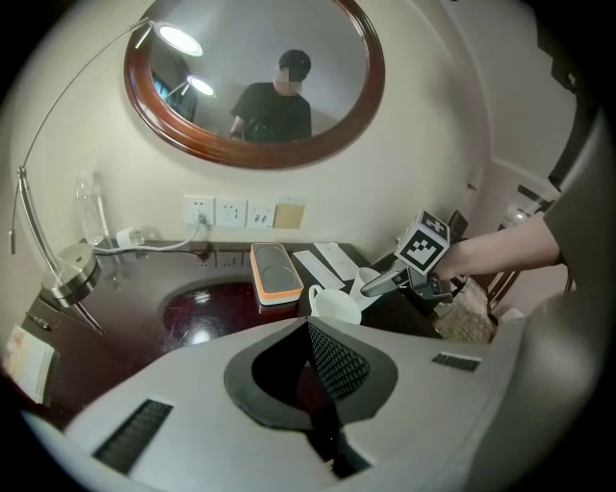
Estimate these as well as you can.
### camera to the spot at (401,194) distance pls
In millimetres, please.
690 millimetres.

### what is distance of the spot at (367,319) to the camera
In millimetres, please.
330 millimetres.

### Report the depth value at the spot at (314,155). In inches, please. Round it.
16 inches.

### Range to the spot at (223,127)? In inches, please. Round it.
11 inches.

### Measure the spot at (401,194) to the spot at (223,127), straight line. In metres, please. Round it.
0.84 metres.

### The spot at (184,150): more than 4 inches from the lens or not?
Yes.

